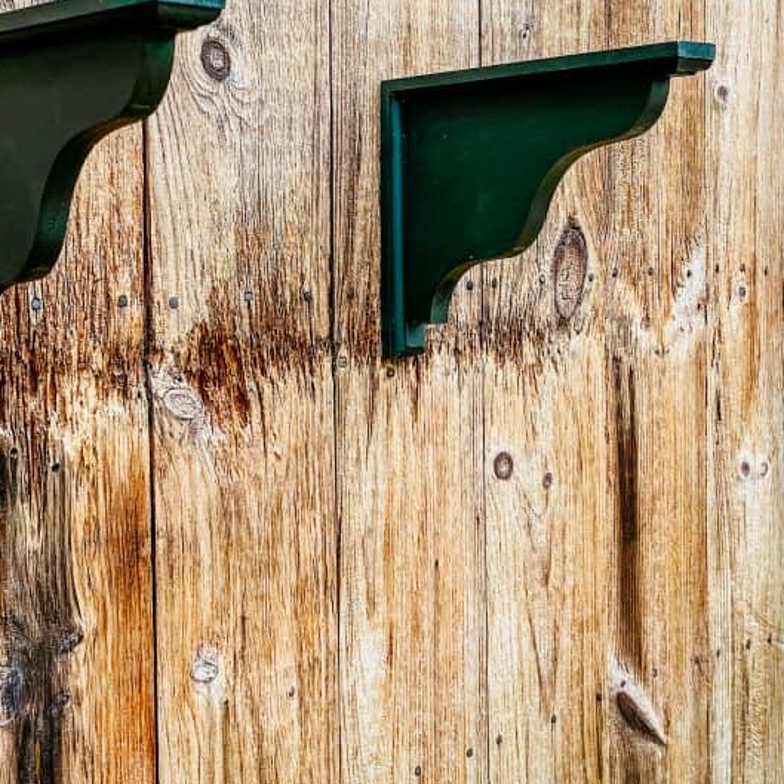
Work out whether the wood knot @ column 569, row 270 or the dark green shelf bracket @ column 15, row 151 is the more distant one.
The wood knot
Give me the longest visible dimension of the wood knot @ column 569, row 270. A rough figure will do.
3 in
